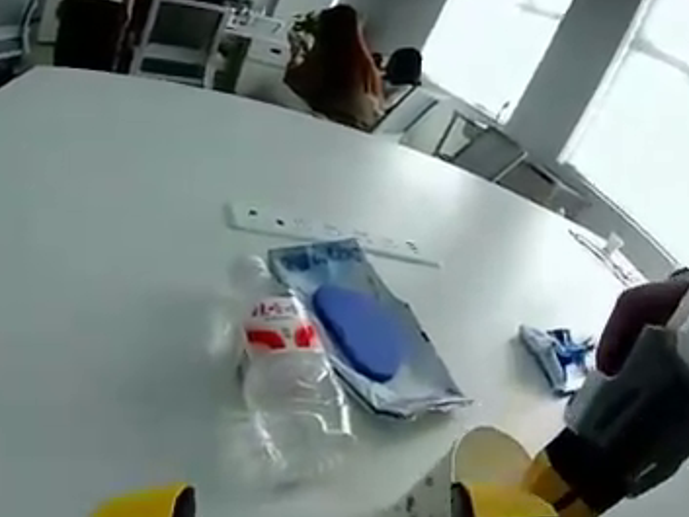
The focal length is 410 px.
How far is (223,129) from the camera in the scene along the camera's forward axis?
68.0 centimetres

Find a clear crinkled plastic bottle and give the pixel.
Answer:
(287, 383)

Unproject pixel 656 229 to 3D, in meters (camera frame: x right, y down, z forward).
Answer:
(1.902, -0.243, 1.978)

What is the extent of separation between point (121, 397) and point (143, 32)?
7.713 feet

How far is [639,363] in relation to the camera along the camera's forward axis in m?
0.154

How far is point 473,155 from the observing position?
163.4cm

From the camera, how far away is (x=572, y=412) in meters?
0.172

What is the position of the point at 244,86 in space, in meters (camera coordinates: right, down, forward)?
(-0.717, -1.296, 2.822)

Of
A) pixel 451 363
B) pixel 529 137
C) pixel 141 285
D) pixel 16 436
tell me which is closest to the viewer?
pixel 16 436

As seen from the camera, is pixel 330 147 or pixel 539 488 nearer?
pixel 539 488

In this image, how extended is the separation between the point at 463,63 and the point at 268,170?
3.830 m

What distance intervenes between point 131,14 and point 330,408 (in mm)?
2494

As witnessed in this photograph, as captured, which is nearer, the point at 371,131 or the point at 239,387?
the point at 239,387

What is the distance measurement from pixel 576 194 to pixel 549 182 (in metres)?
0.305

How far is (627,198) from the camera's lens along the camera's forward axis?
2.182 m

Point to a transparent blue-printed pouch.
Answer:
[371,330]

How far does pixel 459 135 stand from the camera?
10.240 feet

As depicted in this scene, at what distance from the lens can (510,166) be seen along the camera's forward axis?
1.357 m

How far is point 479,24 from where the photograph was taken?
11.605 feet
